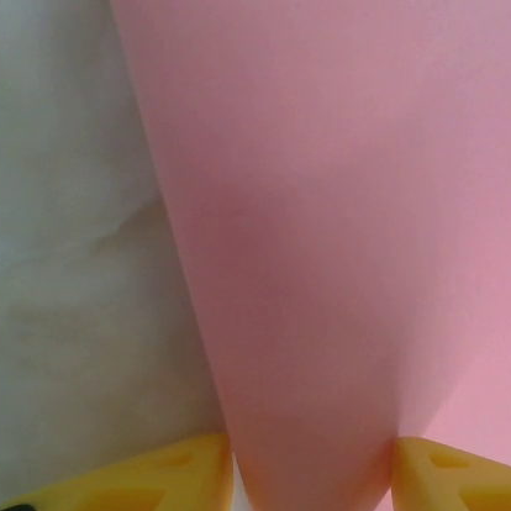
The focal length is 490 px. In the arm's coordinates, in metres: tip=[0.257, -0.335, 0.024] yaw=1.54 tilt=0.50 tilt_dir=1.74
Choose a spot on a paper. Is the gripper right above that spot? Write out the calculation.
Paper: pixel (354, 133)
Where the gripper would land: (313, 457)
Error right in the image ≈ 0.008 m
Error up in the image ≈ 0.059 m
Image right, in the arm's axes = (cos(yaw), sin(yaw)) = (cos(1.54), sin(1.54)) = (0.031, 1.000)
Image up, in the arm's axes = (-sin(yaw), cos(yaw)) = (-1.000, 0.031)
Move = error right × image right + error up × image up = 0.008 × (0.031, 1.000) + 0.059 × (-1.000, 0.031) = (-0.059, 0.010) m
Goal = tip + move = (0.257, -0.335) + (-0.059, 0.010) = (0.198, -0.325) m
Distance to move = √((-0.059)² + 0.010²) = 0.060 m
Lined up (within 0.02 m)? 0.060 ≥ 0.02, so no
